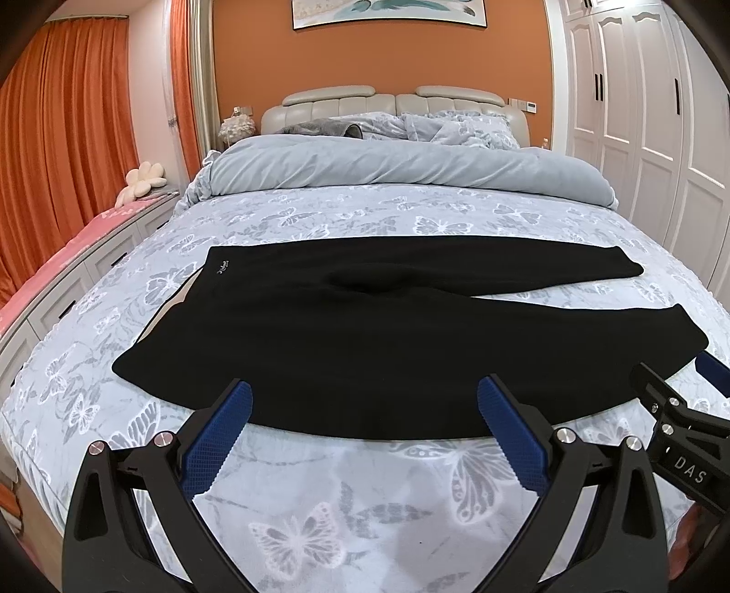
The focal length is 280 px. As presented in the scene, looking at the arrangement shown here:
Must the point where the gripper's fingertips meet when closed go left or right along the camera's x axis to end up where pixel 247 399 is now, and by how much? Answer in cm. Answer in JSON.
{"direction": "left", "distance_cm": 4.9}

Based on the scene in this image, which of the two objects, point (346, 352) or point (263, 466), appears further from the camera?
point (346, 352)

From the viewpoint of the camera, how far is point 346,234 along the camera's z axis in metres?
0.55

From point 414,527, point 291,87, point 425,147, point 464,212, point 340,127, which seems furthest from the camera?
point 291,87

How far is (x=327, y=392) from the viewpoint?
0.24 meters

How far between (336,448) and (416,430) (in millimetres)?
68

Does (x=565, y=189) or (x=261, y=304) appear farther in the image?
(x=565, y=189)

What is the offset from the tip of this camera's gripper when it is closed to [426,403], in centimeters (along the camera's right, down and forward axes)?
(5.5, 5.7, 9.4)

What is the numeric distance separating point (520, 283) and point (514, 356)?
155 mm

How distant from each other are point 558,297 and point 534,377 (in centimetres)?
18.5

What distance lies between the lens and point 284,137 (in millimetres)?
1059

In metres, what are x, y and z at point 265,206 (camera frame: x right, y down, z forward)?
(-0.292, -0.269, 0.780)

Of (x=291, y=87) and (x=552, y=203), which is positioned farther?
(x=291, y=87)

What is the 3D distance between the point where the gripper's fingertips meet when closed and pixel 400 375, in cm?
13.1

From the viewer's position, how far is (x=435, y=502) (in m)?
0.16

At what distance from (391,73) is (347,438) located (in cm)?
212.5

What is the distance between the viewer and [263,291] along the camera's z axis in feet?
1.20

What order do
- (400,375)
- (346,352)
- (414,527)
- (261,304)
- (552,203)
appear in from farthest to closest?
(552,203) → (261,304) → (346,352) → (400,375) → (414,527)

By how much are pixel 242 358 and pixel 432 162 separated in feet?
2.79

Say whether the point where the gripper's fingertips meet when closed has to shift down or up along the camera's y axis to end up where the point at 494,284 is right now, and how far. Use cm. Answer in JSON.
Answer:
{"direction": "up", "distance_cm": 5.1}

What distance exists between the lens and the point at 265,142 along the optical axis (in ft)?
3.39

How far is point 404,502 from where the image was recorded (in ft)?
0.54

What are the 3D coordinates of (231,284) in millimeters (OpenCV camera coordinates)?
(-202, -18, 397)

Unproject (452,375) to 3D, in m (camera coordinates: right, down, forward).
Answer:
(0.083, 0.073, 0.245)

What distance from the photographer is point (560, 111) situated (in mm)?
1494

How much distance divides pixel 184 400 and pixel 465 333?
0.31m

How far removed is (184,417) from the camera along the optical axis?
0.23 meters
